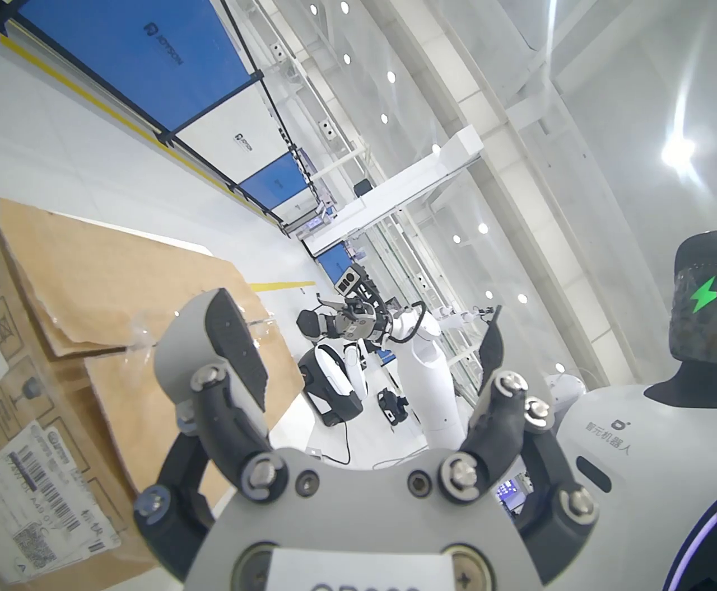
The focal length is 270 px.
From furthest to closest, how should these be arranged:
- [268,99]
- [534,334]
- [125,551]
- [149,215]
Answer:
[534,334]
[268,99]
[149,215]
[125,551]

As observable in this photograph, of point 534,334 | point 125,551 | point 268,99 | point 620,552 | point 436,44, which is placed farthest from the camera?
point 534,334

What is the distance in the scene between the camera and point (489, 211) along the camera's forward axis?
6.98 metres

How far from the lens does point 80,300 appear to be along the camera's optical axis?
15.5 centimetres

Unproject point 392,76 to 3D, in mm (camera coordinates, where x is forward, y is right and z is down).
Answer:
(6592, 676, -5575)

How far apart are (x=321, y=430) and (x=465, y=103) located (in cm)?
695.2

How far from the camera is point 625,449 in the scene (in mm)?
331

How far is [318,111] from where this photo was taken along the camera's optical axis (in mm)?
6600

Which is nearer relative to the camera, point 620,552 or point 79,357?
point 79,357

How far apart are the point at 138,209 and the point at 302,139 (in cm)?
624.1

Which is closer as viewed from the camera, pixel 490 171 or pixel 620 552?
pixel 620 552

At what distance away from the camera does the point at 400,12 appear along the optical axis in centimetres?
543.6

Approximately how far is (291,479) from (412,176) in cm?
761.5

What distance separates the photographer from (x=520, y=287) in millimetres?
7209

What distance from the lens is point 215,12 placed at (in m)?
1.69

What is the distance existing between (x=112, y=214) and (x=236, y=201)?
254.6cm

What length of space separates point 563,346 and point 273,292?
7798 mm

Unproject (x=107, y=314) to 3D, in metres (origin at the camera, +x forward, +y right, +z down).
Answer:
(0.168, -0.171, 0.012)

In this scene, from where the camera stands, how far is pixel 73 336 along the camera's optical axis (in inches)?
5.31

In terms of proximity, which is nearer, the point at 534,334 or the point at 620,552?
the point at 620,552

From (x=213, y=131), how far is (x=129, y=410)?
3.37 m

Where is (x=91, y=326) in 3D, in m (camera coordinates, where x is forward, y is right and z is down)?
(0.150, -0.164, 0.018)

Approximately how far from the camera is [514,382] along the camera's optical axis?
79 millimetres
